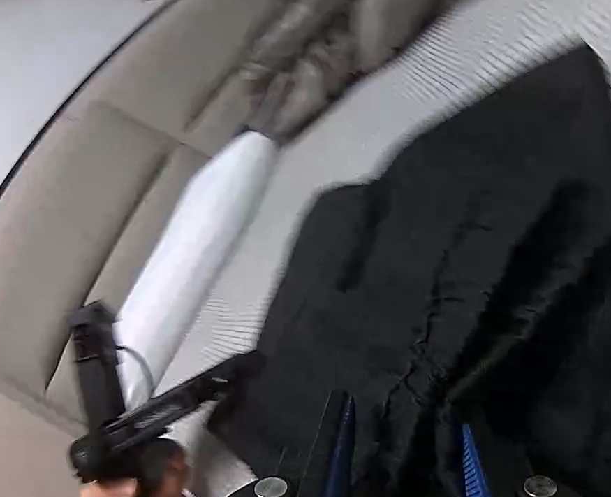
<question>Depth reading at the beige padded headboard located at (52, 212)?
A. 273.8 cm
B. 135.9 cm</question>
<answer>B.</answer>
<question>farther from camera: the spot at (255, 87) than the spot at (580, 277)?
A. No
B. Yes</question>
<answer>B.</answer>
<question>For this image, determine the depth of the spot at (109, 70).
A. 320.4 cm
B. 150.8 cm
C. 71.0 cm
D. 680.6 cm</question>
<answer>B.</answer>
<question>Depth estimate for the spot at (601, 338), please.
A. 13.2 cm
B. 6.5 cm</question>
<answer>A.</answer>
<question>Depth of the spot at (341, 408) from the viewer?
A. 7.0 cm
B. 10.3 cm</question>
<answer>B.</answer>
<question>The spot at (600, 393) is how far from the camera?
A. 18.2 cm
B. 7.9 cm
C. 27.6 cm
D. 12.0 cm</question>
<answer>D.</answer>
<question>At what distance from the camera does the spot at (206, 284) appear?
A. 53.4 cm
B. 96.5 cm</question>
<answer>B.</answer>
